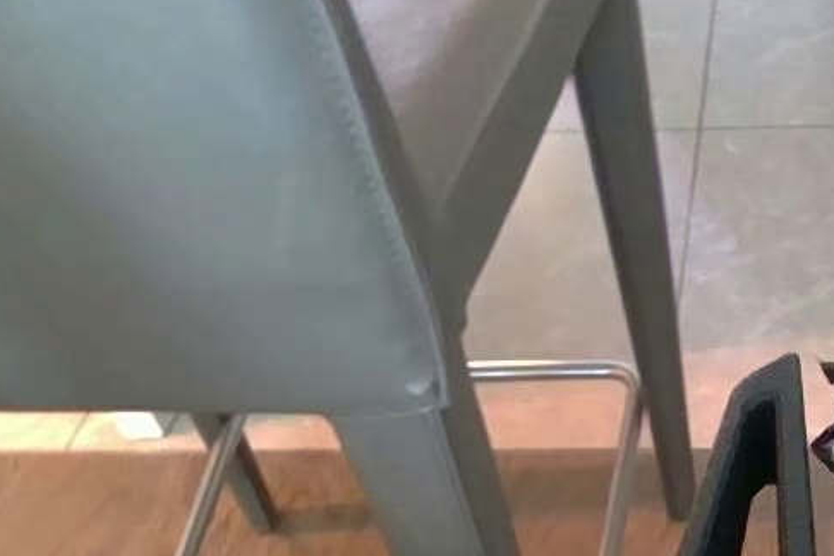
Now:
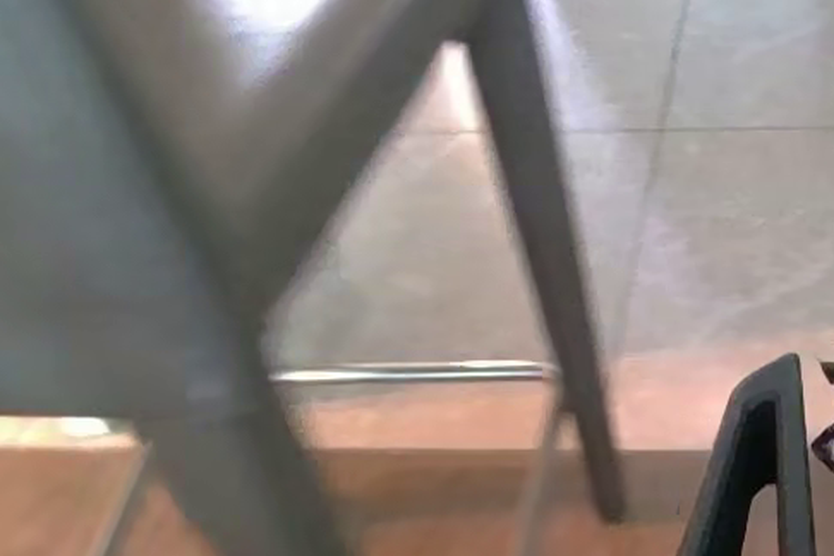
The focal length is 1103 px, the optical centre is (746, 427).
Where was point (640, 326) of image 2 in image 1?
[697, 324]
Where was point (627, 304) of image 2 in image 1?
[680, 303]
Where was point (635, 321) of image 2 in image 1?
[691, 319]
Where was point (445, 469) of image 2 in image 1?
[509, 469]
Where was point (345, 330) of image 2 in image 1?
hidden
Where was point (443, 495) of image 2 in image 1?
[509, 495]
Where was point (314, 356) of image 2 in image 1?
hidden
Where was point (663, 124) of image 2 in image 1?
[703, 123]
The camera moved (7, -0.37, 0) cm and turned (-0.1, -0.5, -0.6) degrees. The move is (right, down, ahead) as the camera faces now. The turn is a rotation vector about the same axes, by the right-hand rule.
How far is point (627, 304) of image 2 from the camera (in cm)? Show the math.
In image 1: (680, 303)
Lens distortion: small
Without the rotation = (680, 303) rotated by (0.1, 0.5, 0.6) degrees = (691, 300)
Disparity in x = 691 − 627 = 64 px
Pixels from centre = 691 − 746 = -55 px
Depth = (focal length × move right − pixels from centre × move ahead) / disparity = (1103 × 7 − (-55) × 0) / 64 = (7721 − 0) / 64 = 7721 / 64 = 120.6 cm
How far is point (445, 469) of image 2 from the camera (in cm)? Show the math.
In image 1: (509, 469)
Lens distortion: small
Without the rotation = (509, 469) rotated by (0.1, 0.5, 0.6) degrees = (519, 465)
Disparity in x = 519 − 445 = 74 px
Pixels from centre = 519 − 746 = -227 px
Depth = (focal length × move right − pixels from centre × move ahead) / disparity = (1103 × 7 − (-227) × 0) / 74 = (7721 − 0) / 74 = 7721 / 74 = 104.3 cm
